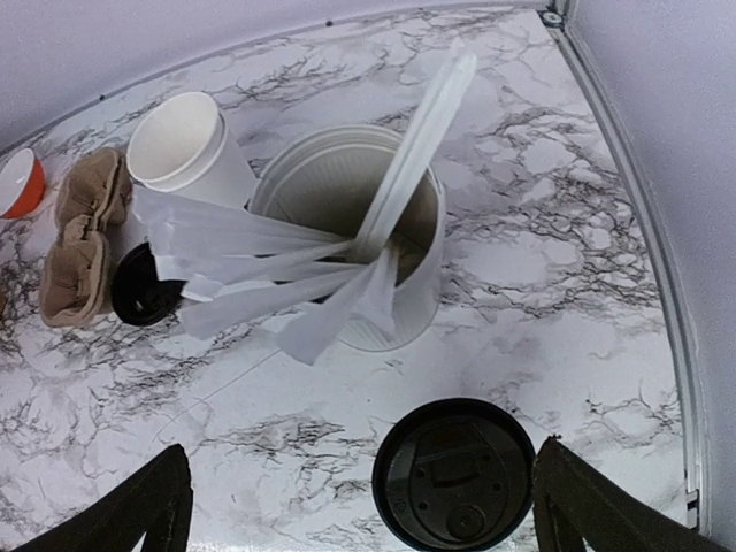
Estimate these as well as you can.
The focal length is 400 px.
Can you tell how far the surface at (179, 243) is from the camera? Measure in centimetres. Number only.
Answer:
14.8
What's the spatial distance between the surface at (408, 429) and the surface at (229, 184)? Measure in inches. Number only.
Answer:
9.4
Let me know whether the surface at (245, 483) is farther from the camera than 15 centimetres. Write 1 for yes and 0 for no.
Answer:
1
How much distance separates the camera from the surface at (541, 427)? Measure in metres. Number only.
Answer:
0.279
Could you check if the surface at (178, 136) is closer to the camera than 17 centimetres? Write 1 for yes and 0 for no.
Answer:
0
